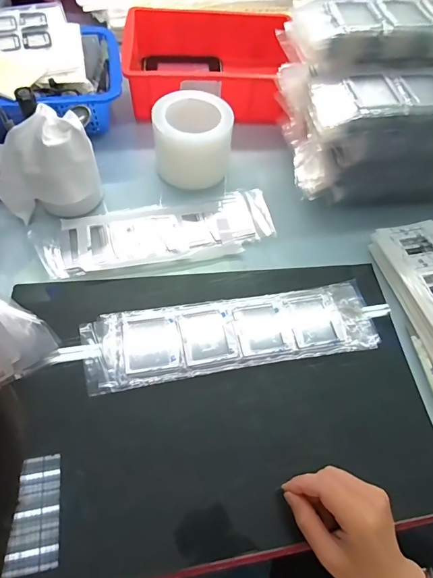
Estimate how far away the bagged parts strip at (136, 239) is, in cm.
52.5
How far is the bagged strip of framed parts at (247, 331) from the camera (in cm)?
46.0
